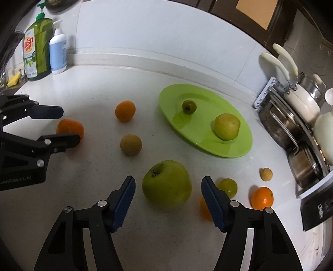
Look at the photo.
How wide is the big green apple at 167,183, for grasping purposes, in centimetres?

approx. 4.8 centimeters

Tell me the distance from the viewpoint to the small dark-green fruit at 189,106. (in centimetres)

approx. 23.2 centimeters

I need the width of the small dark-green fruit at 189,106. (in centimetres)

approx. 2.8 centimeters

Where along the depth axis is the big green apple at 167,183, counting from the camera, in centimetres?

approx. 10.9 centimeters

